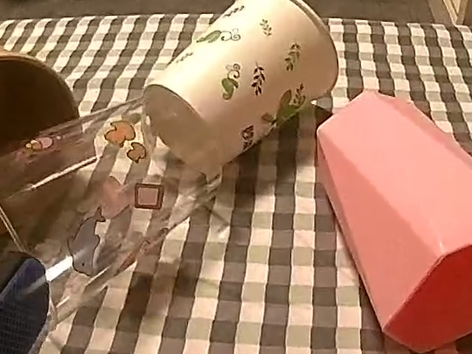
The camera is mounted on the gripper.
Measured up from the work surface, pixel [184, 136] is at 38 mm.
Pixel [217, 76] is 52 mm above the work surface.
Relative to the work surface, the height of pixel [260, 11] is 65 mm.
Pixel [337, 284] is 0 mm above the work surface.
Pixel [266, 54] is 54 mm above the work surface.
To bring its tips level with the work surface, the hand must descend 79 mm.
